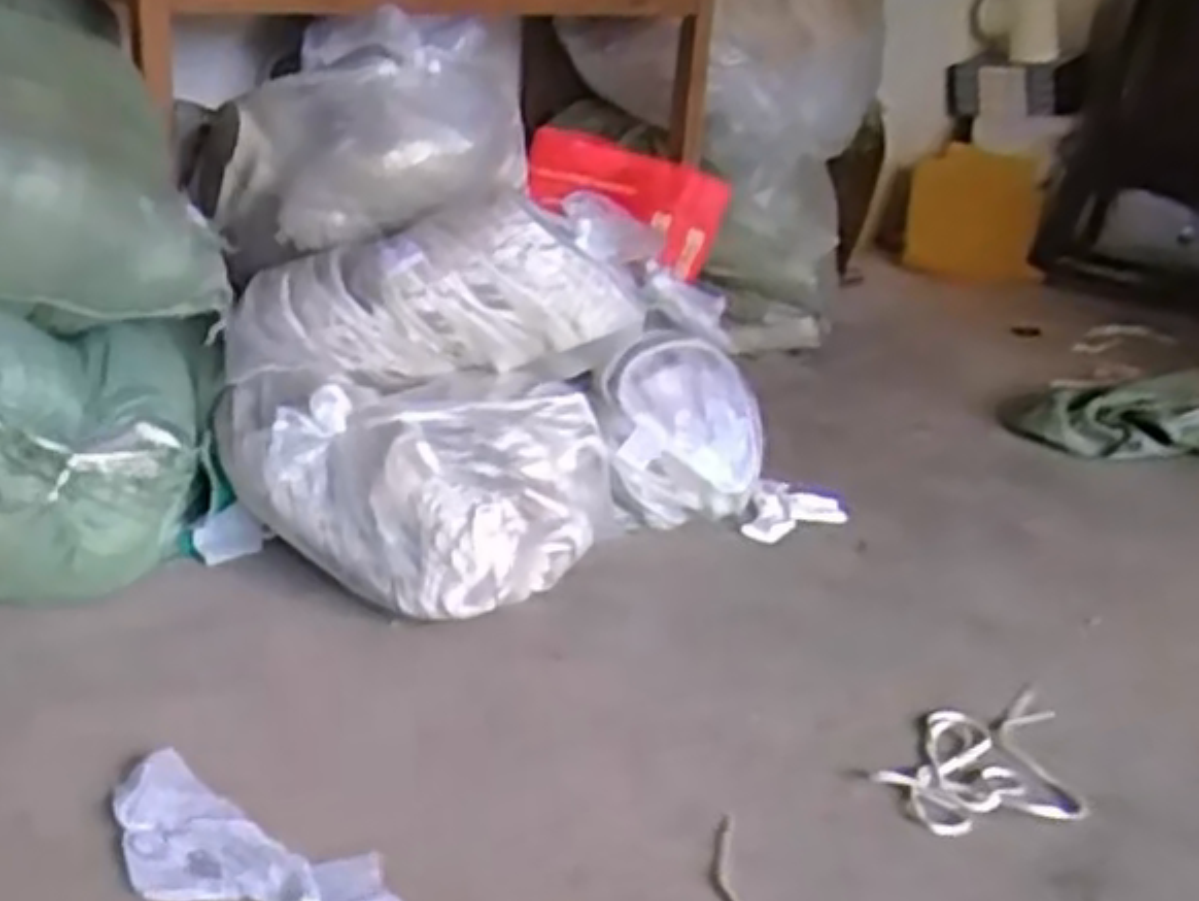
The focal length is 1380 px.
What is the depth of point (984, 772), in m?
1.280
